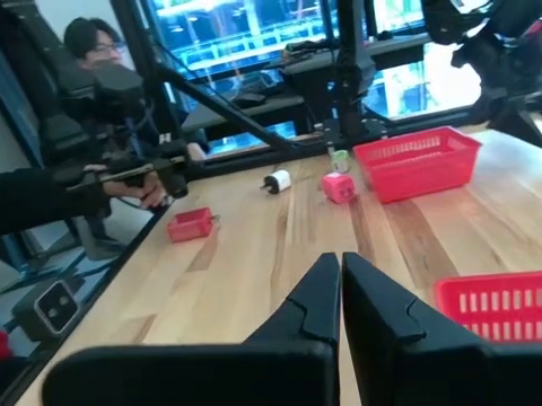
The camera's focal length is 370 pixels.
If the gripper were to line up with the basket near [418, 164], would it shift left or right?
right
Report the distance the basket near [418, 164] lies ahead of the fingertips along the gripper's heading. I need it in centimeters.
36.6
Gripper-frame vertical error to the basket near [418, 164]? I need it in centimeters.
6.3 down
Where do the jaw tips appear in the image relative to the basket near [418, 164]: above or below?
below
